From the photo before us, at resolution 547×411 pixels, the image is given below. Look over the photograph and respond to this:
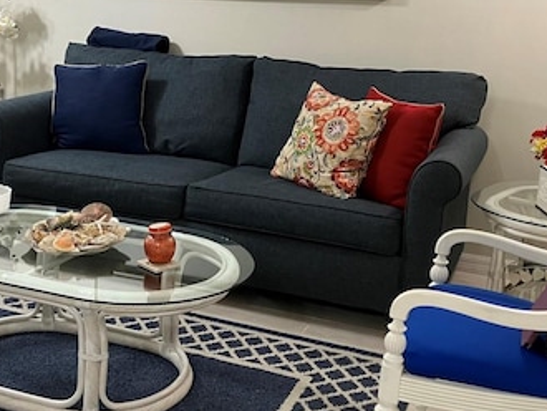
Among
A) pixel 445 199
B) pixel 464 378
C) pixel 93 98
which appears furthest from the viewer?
pixel 93 98

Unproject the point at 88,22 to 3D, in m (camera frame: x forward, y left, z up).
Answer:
(4.56, 1.00, 1.00)

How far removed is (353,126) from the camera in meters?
3.43

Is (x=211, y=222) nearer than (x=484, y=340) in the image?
No

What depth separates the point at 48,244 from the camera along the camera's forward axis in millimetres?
2641

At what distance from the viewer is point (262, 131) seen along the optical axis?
12.8 ft

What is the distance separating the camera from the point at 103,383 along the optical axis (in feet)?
8.53

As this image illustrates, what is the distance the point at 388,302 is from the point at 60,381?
1244 millimetres

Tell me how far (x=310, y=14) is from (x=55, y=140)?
139 centimetres

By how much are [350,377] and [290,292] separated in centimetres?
54

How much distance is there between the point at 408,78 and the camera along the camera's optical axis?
12.5 ft

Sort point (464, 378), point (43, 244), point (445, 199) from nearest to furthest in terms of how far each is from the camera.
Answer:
point (464, 378) < point (43, 244) < point (445, 199)

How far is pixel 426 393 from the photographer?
87.2 inches

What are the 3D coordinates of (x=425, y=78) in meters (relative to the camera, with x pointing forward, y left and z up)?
(3.80, -0.65, 0.55)

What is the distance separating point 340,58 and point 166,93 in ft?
2.81

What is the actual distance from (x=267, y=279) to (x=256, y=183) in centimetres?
39

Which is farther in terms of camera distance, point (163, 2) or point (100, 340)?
point (163, 2)

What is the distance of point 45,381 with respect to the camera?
9.22 feet

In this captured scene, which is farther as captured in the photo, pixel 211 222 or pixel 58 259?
pixel 211 222

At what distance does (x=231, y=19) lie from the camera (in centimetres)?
430

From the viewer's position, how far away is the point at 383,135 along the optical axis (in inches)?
137

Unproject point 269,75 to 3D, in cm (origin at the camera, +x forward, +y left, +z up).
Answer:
(399, 2, 60)

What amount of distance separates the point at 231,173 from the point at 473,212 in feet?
3.96
